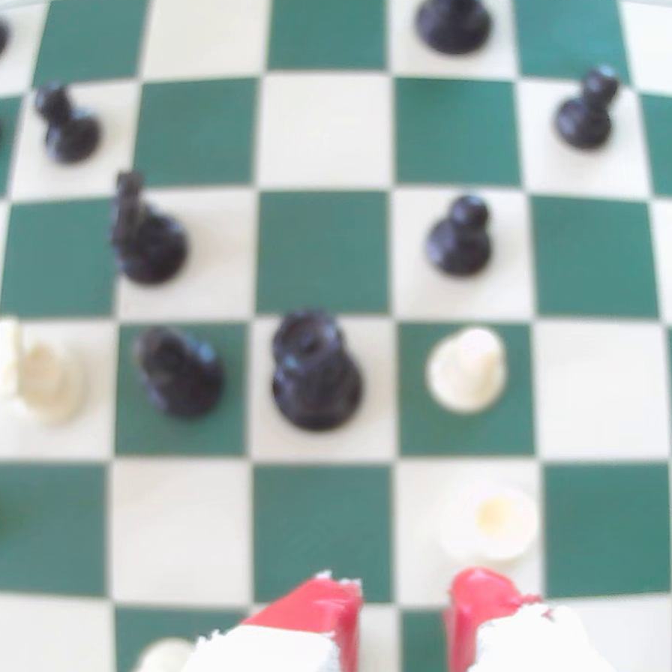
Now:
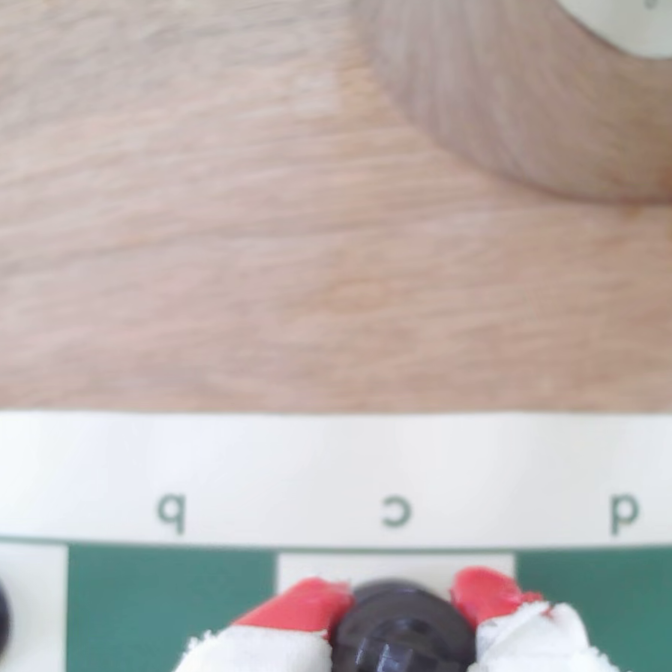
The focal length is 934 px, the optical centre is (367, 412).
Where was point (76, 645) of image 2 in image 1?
[43, 40]
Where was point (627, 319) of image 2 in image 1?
out of view
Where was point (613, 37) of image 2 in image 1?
out of view
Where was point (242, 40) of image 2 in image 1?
out of view
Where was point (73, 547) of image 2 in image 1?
[49, 0]
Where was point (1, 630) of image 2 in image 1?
[3, 39]
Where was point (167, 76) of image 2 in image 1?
out of view
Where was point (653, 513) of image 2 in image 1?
out of view
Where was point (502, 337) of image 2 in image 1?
out of view
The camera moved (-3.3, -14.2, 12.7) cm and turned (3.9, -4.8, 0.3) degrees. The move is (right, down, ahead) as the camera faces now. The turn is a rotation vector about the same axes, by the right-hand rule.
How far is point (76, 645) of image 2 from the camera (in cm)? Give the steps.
Same point in image 1: (43, 40)
Lens distortion: too large to triangulate
Depth by eye: about 14.9 cm
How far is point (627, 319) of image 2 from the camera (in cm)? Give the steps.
Same point in image 1: out of view, so can't triangulate
Depth by eye: about 15.7 cm
